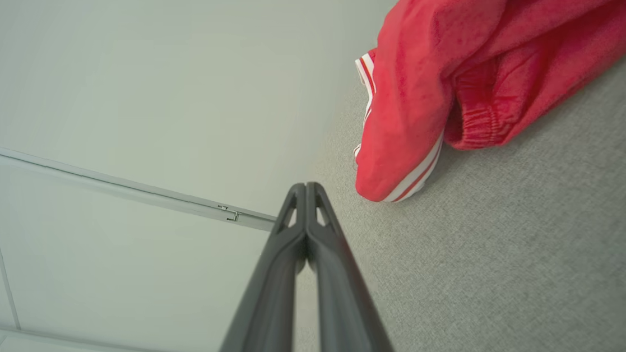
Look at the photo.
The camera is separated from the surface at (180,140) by 28.6 inches.
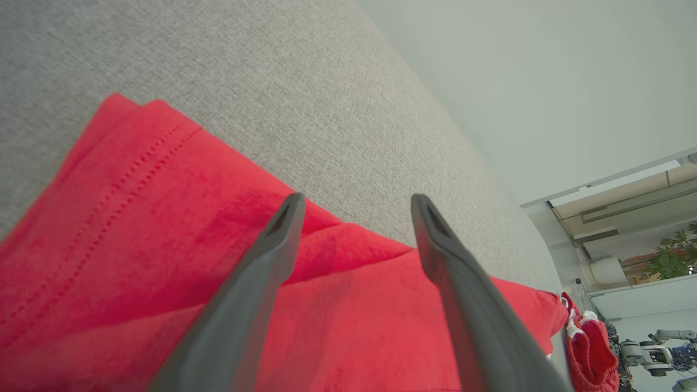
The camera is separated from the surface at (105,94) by 3.9 inches.
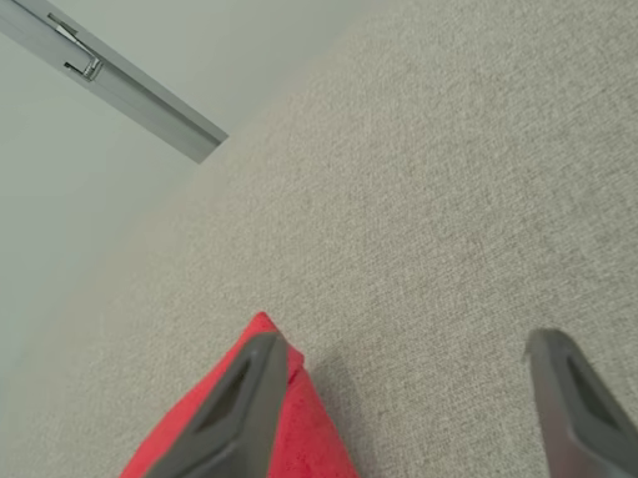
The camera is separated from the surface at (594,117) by 7.6 inches.
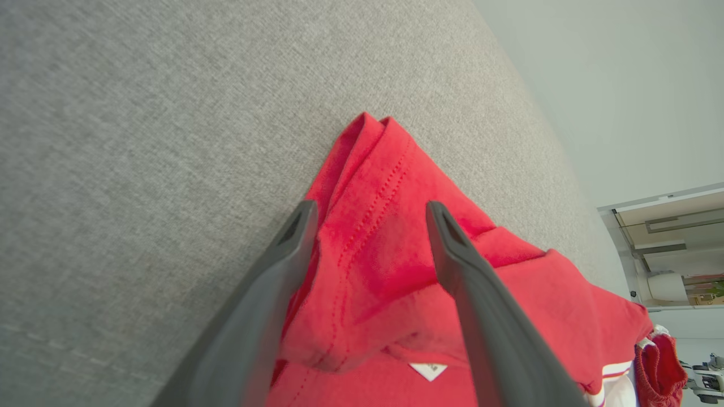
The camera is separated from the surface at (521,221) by 8.3 inches.
